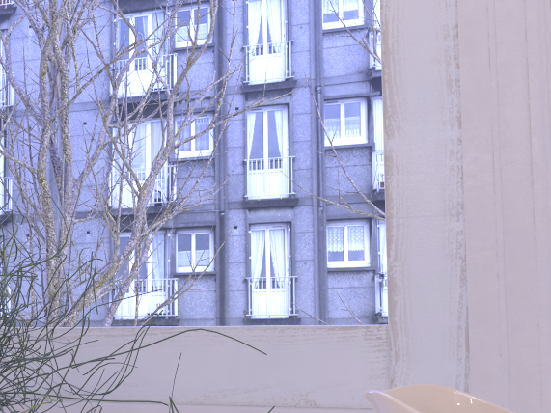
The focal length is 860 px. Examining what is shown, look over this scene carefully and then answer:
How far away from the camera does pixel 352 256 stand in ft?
14.8

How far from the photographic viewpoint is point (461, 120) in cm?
111

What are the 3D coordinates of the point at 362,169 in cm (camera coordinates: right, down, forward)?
(45, -19, 456)

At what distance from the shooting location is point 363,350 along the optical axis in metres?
1.14

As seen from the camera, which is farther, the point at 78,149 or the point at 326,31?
the point at 78,149

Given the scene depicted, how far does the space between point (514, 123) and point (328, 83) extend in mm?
3633

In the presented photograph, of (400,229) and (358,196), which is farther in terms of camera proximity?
(358,196)

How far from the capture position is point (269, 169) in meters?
4.70

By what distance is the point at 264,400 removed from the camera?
1.17 m

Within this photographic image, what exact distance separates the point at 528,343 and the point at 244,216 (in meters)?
3.70

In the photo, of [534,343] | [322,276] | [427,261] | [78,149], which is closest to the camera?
[534,343]

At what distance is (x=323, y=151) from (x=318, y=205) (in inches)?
11.3

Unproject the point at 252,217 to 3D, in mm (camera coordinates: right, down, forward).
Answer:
(-128, 62, 4693)

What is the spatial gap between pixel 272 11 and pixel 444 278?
388 cm

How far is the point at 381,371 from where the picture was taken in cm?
113

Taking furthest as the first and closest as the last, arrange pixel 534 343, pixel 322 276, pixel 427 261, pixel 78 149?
pixel 78 149 > pixel 322 276 > pixel 427 261 > pixel 534 343

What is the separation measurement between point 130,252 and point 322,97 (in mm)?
1913

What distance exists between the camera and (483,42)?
43.8 inches

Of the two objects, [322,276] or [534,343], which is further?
[322,276]

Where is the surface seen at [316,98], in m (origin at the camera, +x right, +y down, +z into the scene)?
(0.22, -0.58, 4.68)

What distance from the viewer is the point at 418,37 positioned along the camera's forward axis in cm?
117

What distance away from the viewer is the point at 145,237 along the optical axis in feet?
11.2

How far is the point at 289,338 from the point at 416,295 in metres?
0.18
